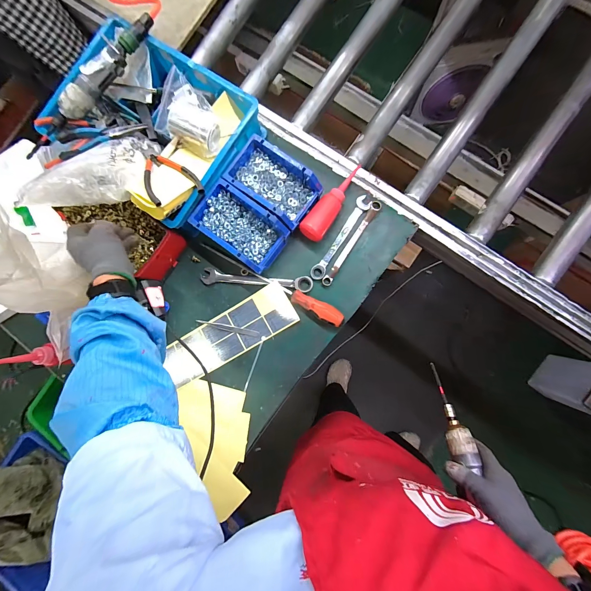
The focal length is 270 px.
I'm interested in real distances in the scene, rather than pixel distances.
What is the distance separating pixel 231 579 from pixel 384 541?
11.5 cm

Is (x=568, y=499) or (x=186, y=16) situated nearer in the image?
(x=186, y=16)

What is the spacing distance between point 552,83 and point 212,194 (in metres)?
1.477

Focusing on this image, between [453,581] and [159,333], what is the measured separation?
0.371m

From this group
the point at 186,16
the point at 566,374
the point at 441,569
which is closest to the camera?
the point at 441,569

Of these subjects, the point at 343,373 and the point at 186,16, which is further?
the point at 343,373

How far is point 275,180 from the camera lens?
0.524m

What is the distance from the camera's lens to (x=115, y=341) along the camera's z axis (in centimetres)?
30.6

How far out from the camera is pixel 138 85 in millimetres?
551

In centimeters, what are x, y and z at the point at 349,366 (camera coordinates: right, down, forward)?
(24.6, 32.3, 123.8)

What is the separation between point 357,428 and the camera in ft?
2.224

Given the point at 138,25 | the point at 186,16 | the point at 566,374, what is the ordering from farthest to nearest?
1. the point at 566,374
2. the point at 186,16
3. the point at 138,25

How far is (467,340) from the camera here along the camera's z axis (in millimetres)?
1257

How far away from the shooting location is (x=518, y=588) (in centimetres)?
17.6

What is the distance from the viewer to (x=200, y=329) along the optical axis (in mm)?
549

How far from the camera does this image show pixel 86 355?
0.953 ft

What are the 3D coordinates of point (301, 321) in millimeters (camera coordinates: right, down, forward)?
(12, 50, 526)

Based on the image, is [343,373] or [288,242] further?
[343,373]

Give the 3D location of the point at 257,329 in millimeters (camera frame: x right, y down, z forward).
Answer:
(-75, 68, 539)

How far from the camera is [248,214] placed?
53.0cm

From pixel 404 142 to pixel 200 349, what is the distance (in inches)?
33.35

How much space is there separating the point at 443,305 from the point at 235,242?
40.76 inches

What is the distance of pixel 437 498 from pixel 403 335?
109.5 cm
